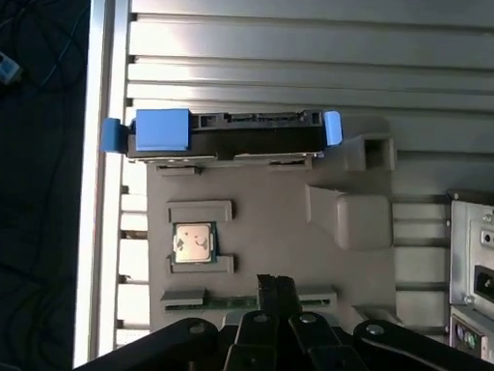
- How wide is the processor chip from the gripper's point of view?
1) 0.034m
2) 0.017m
- 1)
